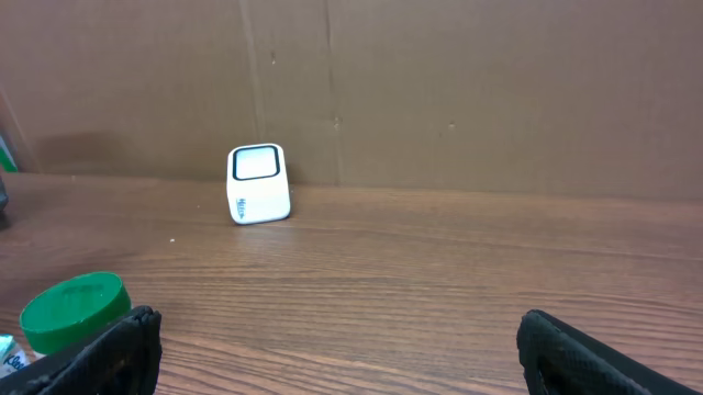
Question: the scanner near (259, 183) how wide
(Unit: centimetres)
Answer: 9.0 cm

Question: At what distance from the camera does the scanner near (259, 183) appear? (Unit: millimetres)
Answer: 528 mm

